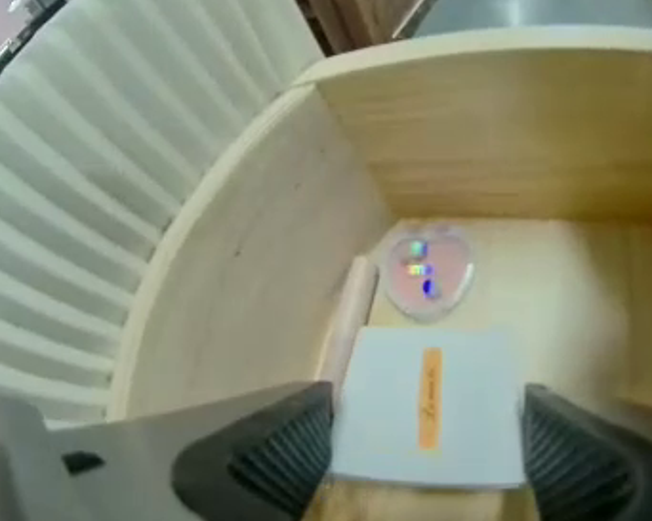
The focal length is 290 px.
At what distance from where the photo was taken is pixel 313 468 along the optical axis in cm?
9.0

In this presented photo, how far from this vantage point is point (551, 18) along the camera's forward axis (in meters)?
0.810

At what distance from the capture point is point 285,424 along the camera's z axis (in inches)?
3.07

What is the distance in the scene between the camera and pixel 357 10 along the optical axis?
27.18 inches

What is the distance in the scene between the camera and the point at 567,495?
4.8cm

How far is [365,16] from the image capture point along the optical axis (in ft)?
2.332

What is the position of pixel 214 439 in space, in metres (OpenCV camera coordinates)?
(-0.027, 0.040, 0.063)

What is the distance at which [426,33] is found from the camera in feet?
3.768

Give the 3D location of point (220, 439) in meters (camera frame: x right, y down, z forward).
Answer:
(-0.026, 0.040, 0.064)

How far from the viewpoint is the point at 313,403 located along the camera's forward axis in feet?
0.303

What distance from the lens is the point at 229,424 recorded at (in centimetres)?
7.0

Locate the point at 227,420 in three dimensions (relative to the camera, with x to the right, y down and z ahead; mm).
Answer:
(-27, 40, 72)
